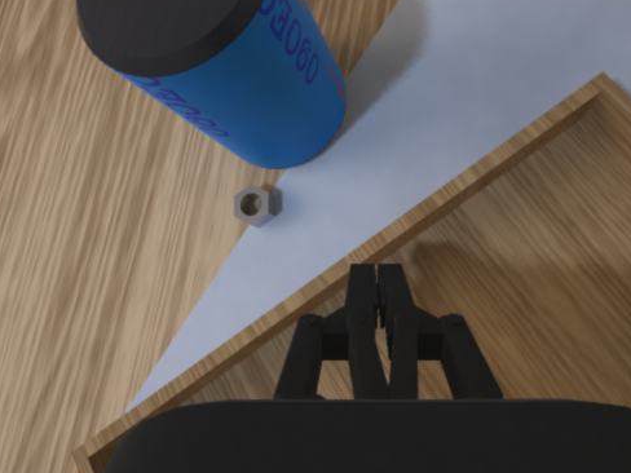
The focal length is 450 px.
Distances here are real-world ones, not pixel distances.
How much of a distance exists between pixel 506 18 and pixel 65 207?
0.904 ft

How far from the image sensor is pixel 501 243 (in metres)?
0.203

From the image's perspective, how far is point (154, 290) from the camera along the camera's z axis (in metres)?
0.258

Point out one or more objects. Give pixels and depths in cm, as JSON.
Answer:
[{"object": "nut", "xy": [246, 202], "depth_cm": 24.4}, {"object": "can", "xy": [212, 27], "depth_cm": 13.7}]

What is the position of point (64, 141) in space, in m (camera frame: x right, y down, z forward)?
(-0.157, -0.061, 0.294)

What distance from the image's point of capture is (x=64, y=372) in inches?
10.51

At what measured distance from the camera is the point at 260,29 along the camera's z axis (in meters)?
0.145

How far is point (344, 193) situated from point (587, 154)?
118mm

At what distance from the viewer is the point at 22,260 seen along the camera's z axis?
0.288 m

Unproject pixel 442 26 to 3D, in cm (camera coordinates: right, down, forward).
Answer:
(6.9, -11.3, 23.0)

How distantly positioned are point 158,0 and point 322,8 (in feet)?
0.440

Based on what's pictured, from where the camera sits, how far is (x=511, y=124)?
212 mm

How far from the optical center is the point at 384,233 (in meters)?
0.193

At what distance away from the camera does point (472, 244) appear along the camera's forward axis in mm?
206

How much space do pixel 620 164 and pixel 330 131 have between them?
138 millimetres
